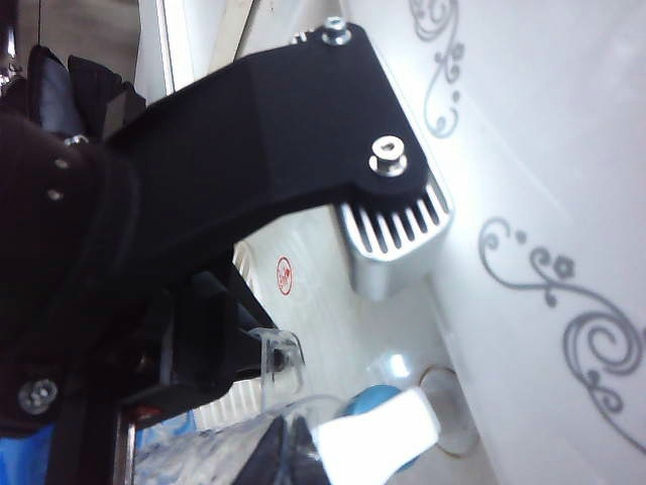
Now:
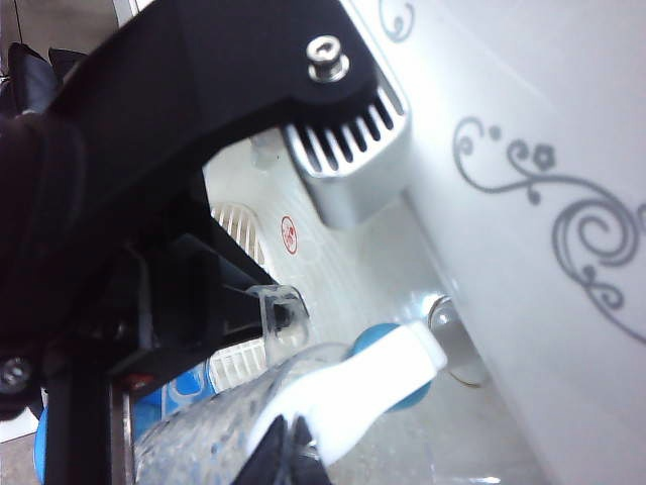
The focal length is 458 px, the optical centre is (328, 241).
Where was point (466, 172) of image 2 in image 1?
[489, 265]
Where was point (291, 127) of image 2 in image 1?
[346, 207]
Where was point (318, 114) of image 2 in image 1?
[375, 200]
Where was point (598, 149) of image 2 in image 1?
[614, 271]
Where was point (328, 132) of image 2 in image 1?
[380, 218]
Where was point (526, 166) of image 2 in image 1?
[546, 271]
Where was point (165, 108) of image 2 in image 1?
[233, 169]
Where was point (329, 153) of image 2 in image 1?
[380, 236]
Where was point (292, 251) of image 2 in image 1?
[284, 292]
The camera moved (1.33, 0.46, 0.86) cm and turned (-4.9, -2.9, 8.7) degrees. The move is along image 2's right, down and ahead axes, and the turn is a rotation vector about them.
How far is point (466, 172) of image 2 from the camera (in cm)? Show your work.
Match in image 1: (489, 265)
Lens distortion: small
With the camera's turn undone = (489, 265) rotated by (4.9, 2.9, -8.7) degrees = (515, 199)
Shift in x = 515 - 466 = 49 px
Pixels from centre = 515 - 328 = 187 px
Depth = (focal length * move right - pixels from centre * move ahead) / shift = (458 * 1.33 - 187 * 0.86) / 49 = (609.14 - 160.82) / 49 = 448.32 / 49 = 9.1 cm
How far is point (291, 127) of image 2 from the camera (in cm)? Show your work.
Match in image 1: (346, 207)
Lens distortion: small
With the camera's turn undone = (346, 207) rotated by (4.9, 2.9, -8.7) degrees = (361, 163)
Shift in x = 361 - 291 = 70 px
Pixels from centre = 361 - 328 = 33 px
Depth = (focal length * move right - pixels from centre * move ahead) / shift = (458 * 1.33 - 33 * 0.86) / 70 = (609.14 - 28.38) / 70 = 580.76 / 70 = 8.3 cm
